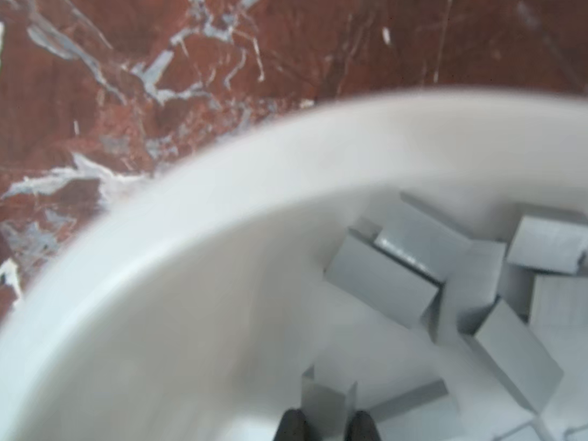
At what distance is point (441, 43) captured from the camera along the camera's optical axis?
0.081m

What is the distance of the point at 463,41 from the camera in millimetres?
80

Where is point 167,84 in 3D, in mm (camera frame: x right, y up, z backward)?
(-31, 31, -92)

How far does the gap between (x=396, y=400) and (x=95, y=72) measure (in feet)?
0.363

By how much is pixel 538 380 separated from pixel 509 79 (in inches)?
2.70

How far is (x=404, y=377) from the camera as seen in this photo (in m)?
0.096

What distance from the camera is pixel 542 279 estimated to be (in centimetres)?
8.1

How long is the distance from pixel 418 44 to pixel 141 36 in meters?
0.066

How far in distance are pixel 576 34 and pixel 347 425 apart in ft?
0.333

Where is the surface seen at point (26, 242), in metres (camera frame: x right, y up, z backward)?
(-0.074, -0.006, -0.107)

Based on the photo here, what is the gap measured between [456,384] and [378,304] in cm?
3.3

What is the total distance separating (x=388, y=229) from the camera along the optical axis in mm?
84

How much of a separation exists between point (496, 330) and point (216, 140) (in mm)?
81

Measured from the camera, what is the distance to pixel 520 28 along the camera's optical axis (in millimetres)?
78

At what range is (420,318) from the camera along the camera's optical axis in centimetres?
9.2

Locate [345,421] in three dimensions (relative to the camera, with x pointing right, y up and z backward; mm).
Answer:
(13, -48, -91)

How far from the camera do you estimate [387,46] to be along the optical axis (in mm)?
83

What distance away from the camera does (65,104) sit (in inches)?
3.81
